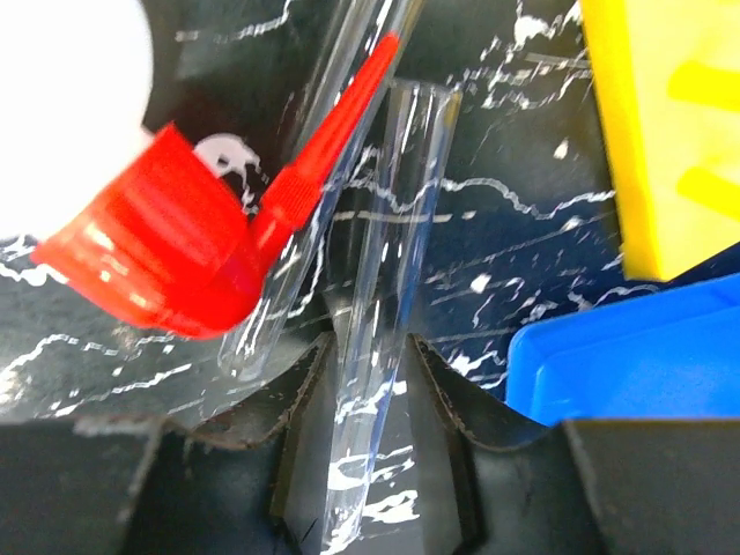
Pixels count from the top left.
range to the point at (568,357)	14.7 cm
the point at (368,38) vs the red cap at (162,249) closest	The red cap at (162,249)
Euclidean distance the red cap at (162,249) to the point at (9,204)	2.2 cm
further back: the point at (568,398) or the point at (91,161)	The point at (568,398)
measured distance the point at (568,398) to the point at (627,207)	6.5 cm
